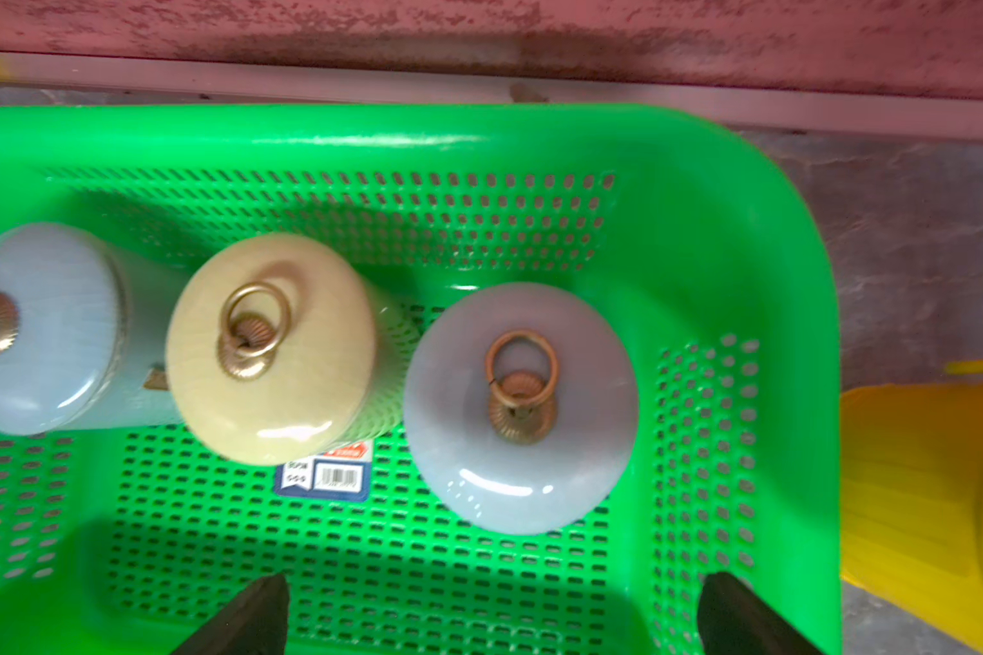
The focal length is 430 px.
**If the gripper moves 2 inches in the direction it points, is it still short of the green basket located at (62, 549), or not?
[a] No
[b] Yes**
b

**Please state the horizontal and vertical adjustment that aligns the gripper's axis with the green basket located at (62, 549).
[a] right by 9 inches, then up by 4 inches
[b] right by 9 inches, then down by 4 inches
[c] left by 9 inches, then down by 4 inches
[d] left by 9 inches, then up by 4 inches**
c

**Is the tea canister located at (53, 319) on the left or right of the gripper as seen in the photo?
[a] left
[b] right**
a

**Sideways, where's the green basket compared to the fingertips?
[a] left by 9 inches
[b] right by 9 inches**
a

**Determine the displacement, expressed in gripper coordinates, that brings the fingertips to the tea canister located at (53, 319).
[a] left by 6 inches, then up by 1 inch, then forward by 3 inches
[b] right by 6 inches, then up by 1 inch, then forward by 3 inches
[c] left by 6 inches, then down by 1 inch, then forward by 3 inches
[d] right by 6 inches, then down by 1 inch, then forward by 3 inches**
a

